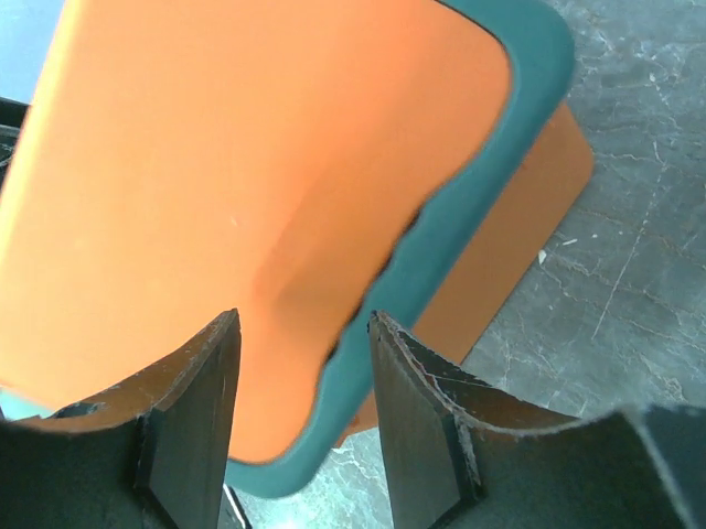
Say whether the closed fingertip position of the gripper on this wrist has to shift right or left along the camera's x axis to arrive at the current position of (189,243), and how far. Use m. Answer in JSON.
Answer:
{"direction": "left", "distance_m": 0.040}

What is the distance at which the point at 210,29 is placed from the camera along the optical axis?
0.141 meters

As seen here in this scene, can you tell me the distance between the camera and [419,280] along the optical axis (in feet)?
0.553

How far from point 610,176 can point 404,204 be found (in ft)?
0.599

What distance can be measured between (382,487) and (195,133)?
290mm

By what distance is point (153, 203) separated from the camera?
5.99 inches

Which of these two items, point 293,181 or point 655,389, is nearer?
point 293,181

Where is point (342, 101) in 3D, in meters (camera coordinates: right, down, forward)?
(-0.004, -0.051, 0.150)

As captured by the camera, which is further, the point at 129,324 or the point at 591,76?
the point at 591,76

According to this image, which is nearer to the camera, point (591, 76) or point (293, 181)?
point (293, 181)

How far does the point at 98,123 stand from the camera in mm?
144

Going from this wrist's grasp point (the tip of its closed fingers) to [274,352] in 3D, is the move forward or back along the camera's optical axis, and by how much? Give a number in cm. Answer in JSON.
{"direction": "forward", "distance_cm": 2.3}

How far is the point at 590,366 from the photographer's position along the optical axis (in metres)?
0.279

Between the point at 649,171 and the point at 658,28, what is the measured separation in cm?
8.2

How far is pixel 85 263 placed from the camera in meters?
0.156

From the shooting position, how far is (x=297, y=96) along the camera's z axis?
14.9 centimetres

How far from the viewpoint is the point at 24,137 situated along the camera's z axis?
0.476 ft

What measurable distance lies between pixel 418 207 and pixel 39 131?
12.5 cm

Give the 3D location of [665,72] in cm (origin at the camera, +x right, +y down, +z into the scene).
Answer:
(17.0, -10.5, 27.7)

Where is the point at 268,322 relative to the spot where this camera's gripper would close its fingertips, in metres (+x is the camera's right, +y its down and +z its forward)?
(-0.015, 0.003, 0.019)

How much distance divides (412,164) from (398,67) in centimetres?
3.0

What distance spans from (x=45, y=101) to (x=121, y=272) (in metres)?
0.059

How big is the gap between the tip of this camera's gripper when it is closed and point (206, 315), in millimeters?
39

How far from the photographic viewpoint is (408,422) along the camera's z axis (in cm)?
9.0

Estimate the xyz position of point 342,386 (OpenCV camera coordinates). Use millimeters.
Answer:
(-4, 46, 179)

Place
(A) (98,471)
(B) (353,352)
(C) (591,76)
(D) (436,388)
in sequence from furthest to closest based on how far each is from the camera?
(C) (591,76), (B) (353,352), (D) (436,388), (A) (98,471)

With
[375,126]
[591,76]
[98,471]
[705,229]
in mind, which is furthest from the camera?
[591,76]
